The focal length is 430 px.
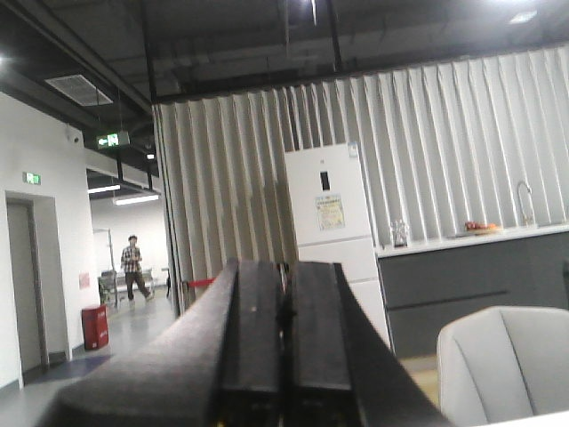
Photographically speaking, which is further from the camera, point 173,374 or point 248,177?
point 248,177

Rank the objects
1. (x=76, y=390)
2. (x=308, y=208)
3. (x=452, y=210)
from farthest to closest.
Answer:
(x=452, y=210) > (x=308, y=208) > (x=76, y=390)

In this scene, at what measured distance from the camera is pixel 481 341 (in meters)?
1.117

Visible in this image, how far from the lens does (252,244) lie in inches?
161.92

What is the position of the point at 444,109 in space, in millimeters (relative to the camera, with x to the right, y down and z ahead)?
(1486, -780, 4076)

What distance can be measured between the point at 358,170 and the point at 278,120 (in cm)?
114.0

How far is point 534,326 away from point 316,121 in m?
3.229

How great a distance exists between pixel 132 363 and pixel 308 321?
34mm

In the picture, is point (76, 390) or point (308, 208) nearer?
point (76, 390)

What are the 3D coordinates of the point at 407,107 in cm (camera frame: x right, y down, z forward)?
(114.8, -81.2, 410.3)

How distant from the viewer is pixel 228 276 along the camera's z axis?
10.5 centimetres

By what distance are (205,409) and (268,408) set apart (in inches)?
0.55

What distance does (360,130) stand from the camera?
4.127 meters

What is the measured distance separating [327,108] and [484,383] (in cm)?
335.0

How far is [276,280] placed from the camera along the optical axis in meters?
0.106

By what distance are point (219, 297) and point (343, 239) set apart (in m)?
3.317

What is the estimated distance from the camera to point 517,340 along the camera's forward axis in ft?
3.679

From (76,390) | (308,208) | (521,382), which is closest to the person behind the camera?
(76,390)

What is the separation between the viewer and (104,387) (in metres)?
0.066

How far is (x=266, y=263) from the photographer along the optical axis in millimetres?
112

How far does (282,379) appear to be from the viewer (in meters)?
0.077

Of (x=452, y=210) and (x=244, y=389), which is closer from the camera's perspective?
(x=244, y=389)

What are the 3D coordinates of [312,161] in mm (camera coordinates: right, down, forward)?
(213, -253, 3404)
